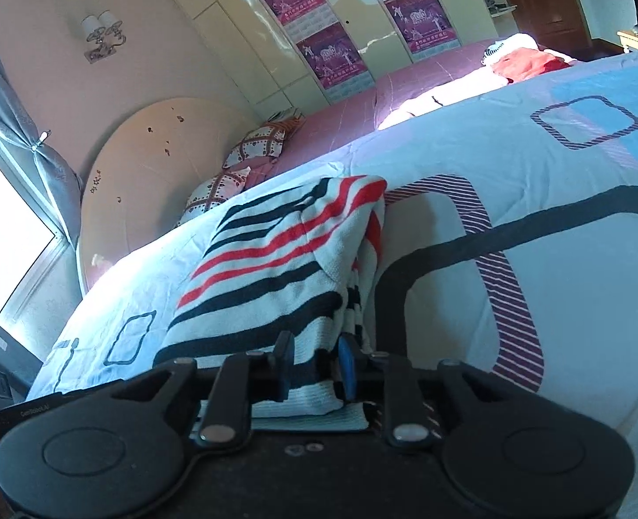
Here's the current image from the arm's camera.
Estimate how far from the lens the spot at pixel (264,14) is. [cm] 199
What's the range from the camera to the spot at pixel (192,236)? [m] 0.61
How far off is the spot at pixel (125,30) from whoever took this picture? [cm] 134
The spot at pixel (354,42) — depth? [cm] 211
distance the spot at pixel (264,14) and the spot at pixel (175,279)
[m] 2.45
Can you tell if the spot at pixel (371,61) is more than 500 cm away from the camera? No
